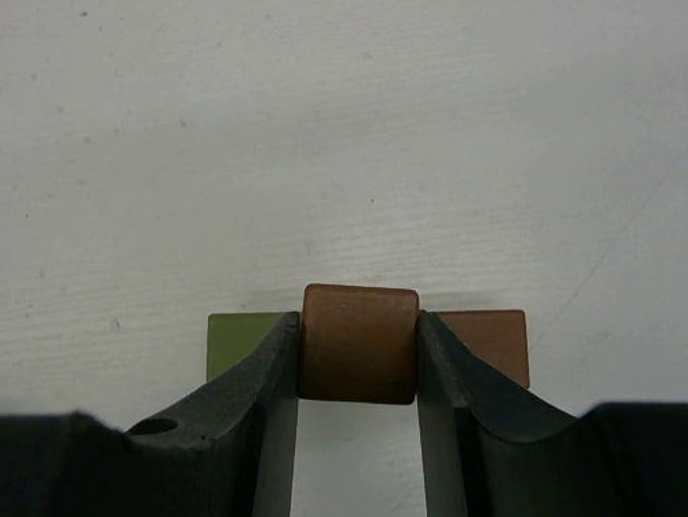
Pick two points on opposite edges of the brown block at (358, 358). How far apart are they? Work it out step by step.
True size ≈ 2.8 cm
Endpoints: (356, 400), (362, 287)
Apparent size = √((362 − 356)² + (400 − 287)²) = 113 px
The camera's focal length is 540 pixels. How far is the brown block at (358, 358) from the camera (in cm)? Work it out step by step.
Distance = focal length × true size / apparent size = 540 × 2.8 / 113 = 13.4 cm
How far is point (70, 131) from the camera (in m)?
0.234
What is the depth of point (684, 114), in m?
0.239
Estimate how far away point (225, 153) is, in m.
0.234
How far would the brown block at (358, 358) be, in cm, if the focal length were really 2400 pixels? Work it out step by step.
Distance = focal length × true size / apparent size = 2400 × 2.8 / 113 = 59.5 cm
